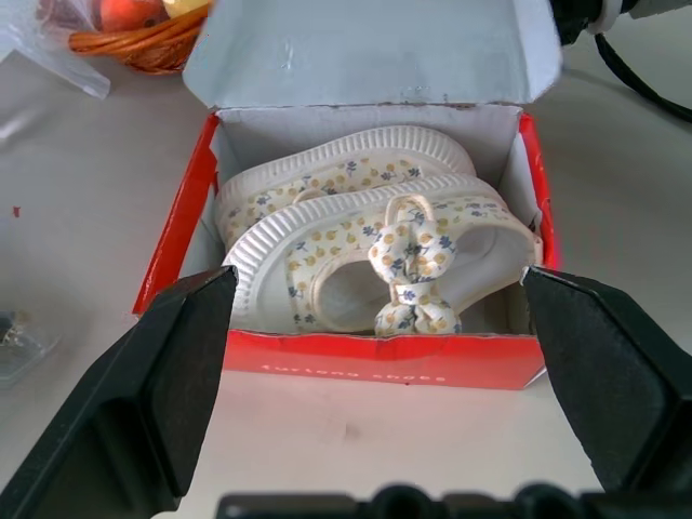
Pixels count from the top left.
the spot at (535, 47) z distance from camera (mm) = 241
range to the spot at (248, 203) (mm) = 257
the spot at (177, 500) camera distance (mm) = 72
